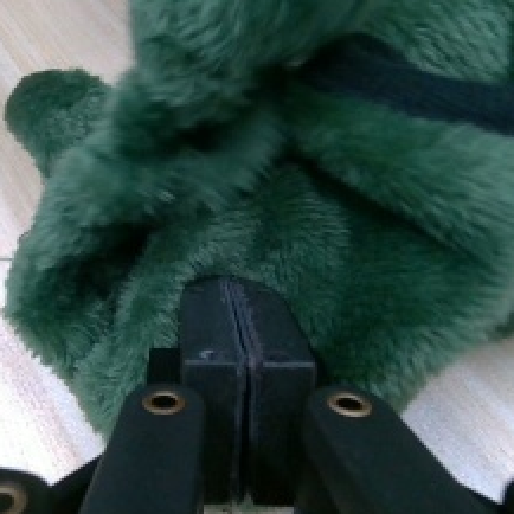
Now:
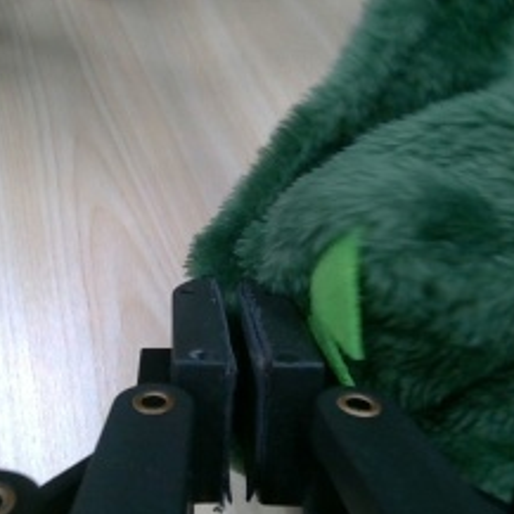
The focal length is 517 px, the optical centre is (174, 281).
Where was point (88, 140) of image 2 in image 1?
out of view
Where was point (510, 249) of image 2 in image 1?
moved
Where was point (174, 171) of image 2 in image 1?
out of view
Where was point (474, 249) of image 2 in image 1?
moved
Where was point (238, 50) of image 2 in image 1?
out of view
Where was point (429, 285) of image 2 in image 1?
moved
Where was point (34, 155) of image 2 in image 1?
out of view
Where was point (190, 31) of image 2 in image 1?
out of view
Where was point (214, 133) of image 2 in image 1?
out of view
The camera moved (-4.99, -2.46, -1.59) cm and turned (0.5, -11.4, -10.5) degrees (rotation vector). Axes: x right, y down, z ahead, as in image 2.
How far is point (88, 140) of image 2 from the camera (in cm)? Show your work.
Same point in image 1: out of view, so can't triangulate
Depth by eye ≈ 21.4 cm
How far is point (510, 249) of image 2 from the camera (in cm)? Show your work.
Same point in image 1: it moved, so can't triangulate
Depth by eye ≈ 8.7 cm
